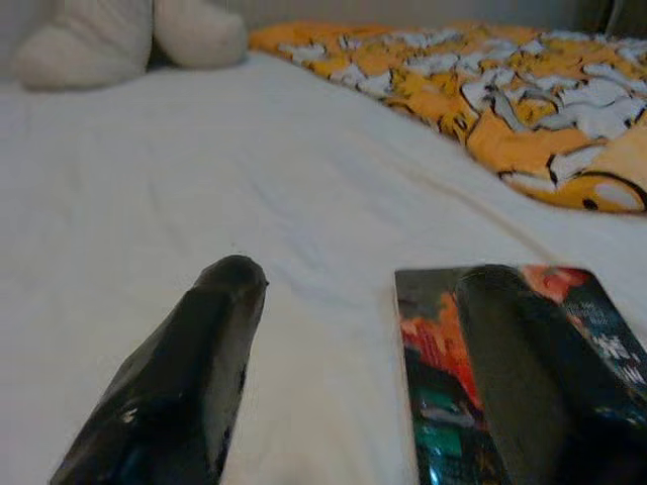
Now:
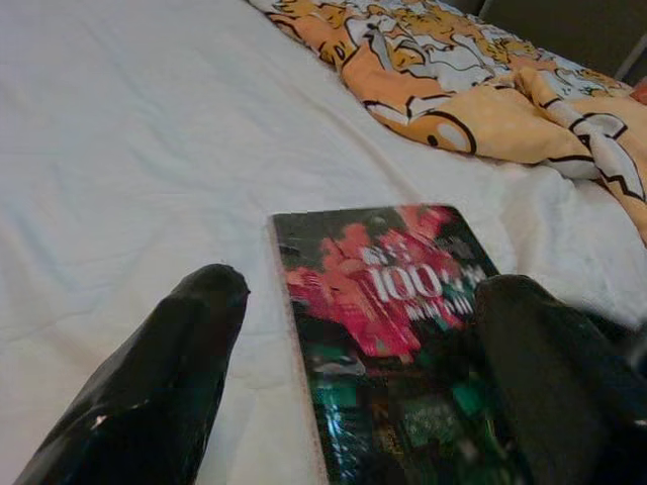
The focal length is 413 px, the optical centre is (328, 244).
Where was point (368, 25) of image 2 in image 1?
[486, 88]
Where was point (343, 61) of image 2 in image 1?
[466, 132]
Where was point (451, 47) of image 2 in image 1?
[585, 82]
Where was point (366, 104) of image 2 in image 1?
[500, 175]
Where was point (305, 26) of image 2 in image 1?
[420, 103]
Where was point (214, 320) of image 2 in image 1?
on the gripper
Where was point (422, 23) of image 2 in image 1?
[542, 63]
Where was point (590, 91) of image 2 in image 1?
out of view
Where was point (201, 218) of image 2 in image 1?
[351, 349]
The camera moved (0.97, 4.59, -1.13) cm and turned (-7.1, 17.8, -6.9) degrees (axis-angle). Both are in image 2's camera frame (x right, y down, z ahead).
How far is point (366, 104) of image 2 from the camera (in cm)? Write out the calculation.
In image 1: (500, 175)
Lens distortion: small
Without the rotation = (500, 175) rotated by (7.1, -17.8, 6.9) degrees = (375, 141)
Parallax in y = 141 - 104 = 37 px
Pixels from centre = 141 - 244 = -103 px
Depth = (focal length * move down - pixels from centre * move ahead) / parallax = (413 * 4.59 - (-103) * (-1.13)) / 37 = (1895.67 - 116.39) / 37 = 1779.28 / 37 = 48.1 cm
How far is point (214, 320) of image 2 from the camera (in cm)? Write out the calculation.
In image 1: it moves with the camera, so can't triangulate
Depth ~ 7.8 cm
